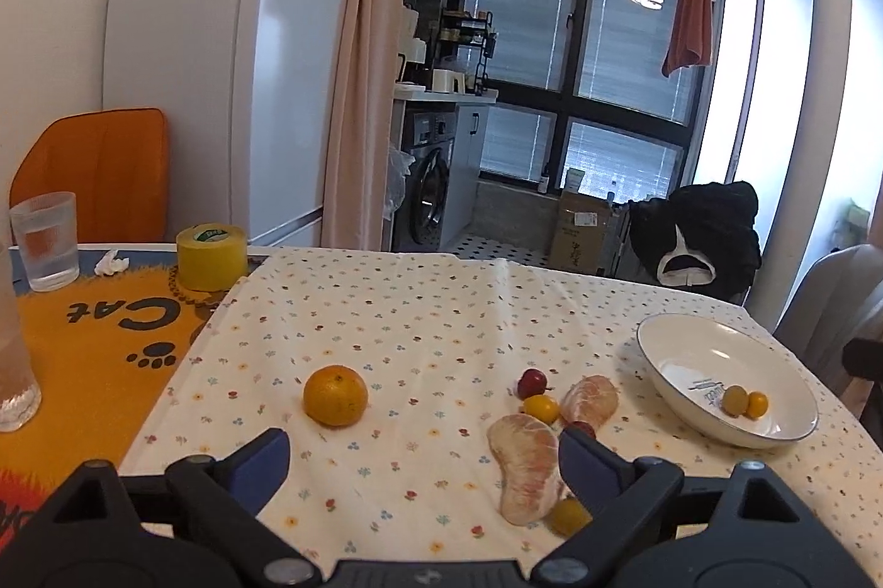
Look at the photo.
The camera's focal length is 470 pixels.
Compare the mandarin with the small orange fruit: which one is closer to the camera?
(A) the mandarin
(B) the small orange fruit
(A)

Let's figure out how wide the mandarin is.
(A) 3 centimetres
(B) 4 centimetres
(B)

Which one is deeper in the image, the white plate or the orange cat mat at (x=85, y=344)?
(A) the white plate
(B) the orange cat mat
(A)

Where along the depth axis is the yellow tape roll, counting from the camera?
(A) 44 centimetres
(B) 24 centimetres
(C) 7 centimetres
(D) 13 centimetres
(A)

